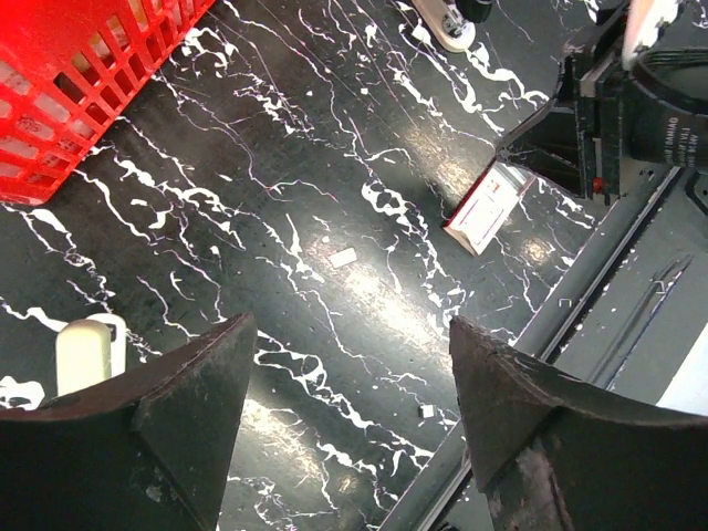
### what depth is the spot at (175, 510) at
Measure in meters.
0.086 m

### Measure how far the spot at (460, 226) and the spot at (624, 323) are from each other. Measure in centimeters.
20.4 cm

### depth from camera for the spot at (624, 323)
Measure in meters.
0.428 m

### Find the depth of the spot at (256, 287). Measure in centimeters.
35.2 cm

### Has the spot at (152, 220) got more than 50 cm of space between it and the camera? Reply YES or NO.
NO

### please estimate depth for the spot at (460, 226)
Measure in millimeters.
383 mm

